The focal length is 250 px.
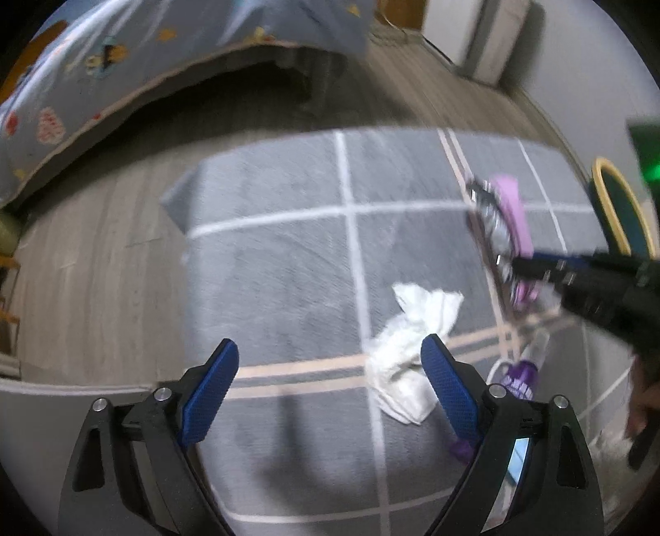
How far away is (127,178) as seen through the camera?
512mm

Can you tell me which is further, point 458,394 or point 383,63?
point 383,63

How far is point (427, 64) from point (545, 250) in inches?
38.18

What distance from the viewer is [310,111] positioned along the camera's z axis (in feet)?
1.77

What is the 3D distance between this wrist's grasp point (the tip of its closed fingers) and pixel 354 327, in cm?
4.8

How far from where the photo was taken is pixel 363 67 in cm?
66.0

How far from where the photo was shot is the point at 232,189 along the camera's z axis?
210mm

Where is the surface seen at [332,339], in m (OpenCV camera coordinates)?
(0.001, 0.046, 0.172)

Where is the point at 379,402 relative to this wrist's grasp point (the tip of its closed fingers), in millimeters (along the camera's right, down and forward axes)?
(34, 55, 27)

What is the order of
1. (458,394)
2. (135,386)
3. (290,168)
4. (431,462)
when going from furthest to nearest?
(135,386), (290,168), (431,462), (458,394)

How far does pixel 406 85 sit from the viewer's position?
0.63m

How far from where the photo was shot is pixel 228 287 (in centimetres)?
18.2

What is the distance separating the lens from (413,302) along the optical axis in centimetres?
17.7

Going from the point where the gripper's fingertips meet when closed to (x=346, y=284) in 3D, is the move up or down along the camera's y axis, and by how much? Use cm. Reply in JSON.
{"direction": "up", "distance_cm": 2.6}

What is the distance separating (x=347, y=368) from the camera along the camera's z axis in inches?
6.52

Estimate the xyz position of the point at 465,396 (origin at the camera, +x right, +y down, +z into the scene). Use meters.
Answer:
(0.044, 0.041, 0.068)

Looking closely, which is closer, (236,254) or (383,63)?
(236,254)

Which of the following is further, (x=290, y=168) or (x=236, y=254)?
(x=290, y=168)

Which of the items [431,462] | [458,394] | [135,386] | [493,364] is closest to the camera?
[458,394]

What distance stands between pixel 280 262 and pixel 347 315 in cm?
6.4

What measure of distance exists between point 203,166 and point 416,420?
29.4cm

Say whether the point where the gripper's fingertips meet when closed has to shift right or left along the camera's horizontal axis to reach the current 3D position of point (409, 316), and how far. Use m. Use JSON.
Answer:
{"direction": "right", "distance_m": 0.056}

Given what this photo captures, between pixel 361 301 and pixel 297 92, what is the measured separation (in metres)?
0.69

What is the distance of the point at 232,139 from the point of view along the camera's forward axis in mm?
536

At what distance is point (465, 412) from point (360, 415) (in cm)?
10.6

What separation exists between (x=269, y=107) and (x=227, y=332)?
645 mm

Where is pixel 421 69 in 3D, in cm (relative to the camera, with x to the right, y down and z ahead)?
(34.0, -76.5, 67.9)
